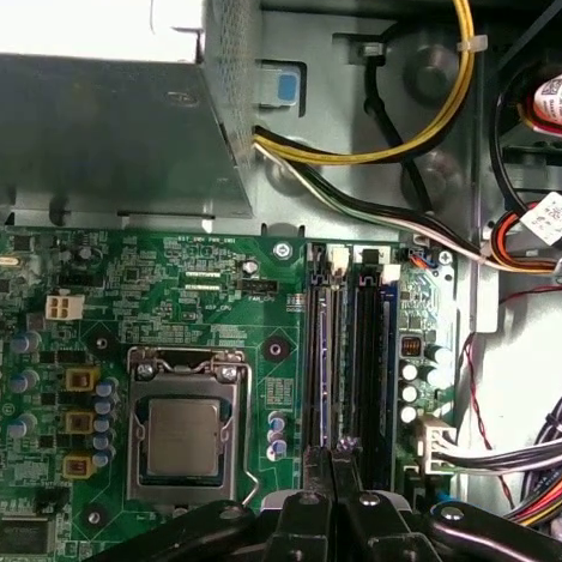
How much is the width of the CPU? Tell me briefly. The physical width of the CPU comes out to 3.0 cm.
